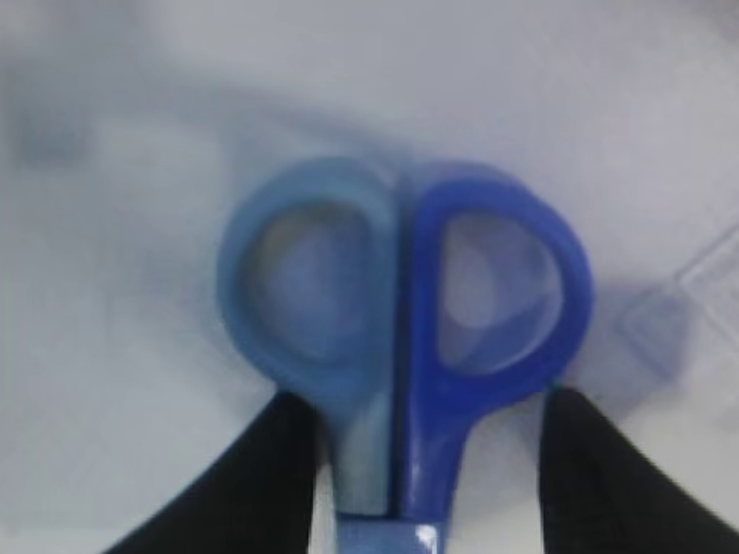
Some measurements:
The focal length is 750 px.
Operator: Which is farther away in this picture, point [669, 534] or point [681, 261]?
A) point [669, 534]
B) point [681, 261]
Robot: B
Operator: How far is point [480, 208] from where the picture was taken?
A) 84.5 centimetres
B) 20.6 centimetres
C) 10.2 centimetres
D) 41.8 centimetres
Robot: C
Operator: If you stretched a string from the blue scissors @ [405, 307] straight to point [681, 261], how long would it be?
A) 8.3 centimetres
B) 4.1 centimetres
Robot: B
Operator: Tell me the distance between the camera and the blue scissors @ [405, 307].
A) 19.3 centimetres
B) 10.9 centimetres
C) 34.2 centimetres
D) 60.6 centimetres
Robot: B
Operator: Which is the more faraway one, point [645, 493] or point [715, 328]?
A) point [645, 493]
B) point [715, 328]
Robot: B
